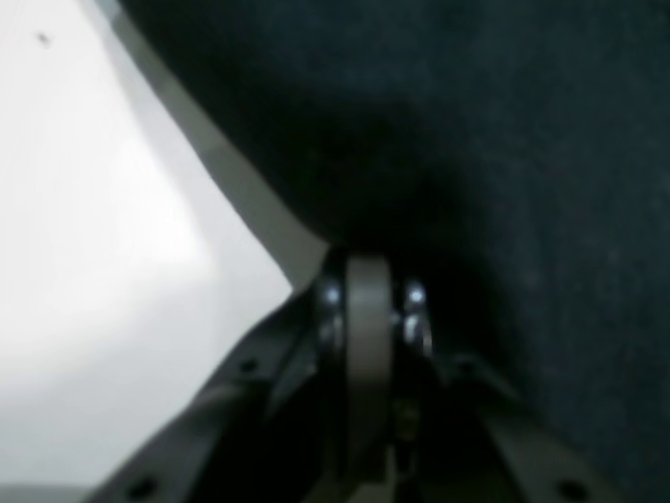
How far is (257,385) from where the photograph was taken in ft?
0.268

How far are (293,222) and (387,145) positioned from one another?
23 mm

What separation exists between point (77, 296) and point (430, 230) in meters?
0.066

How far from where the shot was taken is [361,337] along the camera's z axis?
9.1cm

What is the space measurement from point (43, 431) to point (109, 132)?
0.179ft

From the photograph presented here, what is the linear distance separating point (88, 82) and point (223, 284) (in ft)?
0.144

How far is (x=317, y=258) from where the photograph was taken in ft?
0.349

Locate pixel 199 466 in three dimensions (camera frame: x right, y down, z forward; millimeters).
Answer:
(-16, 26, 64)

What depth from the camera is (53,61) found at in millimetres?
103

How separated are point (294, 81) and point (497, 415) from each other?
0.219 ft

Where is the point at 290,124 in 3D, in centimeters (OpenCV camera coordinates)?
(-0.8, -2.3, 10.3)

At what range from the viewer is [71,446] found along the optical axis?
0.096 meters

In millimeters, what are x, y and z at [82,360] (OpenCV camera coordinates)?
(-45, 20, 99)

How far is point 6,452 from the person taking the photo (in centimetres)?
9.4

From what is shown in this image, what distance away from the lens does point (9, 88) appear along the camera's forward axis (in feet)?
0.331

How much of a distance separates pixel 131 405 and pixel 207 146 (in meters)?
0.050

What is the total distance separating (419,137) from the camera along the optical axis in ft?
0.341

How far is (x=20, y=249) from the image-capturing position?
0.098 metres
